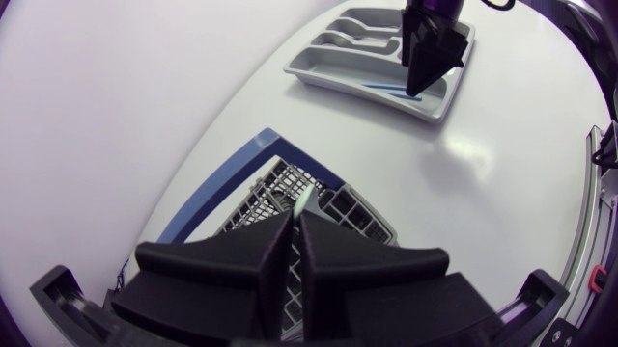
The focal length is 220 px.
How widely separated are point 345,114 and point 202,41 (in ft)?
1.610

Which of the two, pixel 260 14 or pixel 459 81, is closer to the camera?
pixel 459 81

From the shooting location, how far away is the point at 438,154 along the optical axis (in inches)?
10.26

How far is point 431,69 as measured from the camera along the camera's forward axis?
0.174 meters

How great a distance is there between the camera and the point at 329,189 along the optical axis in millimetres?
180

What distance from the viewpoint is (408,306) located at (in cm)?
3.2

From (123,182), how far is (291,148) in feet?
2.276

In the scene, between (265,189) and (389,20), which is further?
(389,20)

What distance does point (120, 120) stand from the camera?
1.540 feet

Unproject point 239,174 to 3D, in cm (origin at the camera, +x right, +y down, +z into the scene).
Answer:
(-3.4, 1.0, 12.0)

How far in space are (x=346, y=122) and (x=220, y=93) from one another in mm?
465

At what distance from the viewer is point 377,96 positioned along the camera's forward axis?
12.44 inches

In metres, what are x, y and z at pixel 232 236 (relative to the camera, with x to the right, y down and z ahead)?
(-0.022, 0.025, 0.064)

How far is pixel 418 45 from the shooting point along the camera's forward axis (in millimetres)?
155

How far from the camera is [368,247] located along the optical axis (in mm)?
55

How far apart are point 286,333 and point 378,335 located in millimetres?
162

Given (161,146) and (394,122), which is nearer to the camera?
(394,122)

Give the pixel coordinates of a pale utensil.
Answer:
(303, 197)
